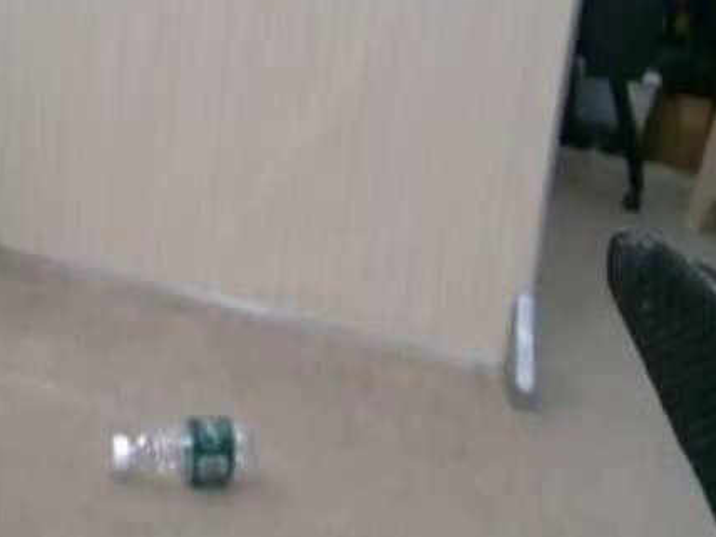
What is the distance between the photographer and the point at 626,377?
5.334 ft

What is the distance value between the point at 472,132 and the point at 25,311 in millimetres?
781

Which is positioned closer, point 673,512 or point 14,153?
point 673,512

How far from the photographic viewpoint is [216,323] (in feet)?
4.656

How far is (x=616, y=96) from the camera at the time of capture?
11.790 ft

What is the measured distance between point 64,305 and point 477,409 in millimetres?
691

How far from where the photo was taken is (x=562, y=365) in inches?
63.23

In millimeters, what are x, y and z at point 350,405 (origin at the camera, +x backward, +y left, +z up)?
(-1261, 18, -155)

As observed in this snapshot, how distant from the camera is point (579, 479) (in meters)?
1.222

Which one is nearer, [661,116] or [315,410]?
[315,410]

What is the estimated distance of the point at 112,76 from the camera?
143.0 centimetres

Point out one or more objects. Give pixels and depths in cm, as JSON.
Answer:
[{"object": "bottle", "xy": [186, 452], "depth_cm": 95.8}]

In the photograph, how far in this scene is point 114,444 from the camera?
0.933 metres

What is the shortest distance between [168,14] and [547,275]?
1.150 metres

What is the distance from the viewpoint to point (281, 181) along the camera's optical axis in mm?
1465

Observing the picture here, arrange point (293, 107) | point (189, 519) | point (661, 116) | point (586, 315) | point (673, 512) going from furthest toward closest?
point (661, 116) > point (586, 315) > point (293, 107) > point (673, 512) > point (189, 519)

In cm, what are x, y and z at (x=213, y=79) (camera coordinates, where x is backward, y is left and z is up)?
(-142.8, 25.8, 25.2)

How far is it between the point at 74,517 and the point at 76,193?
2.411ft
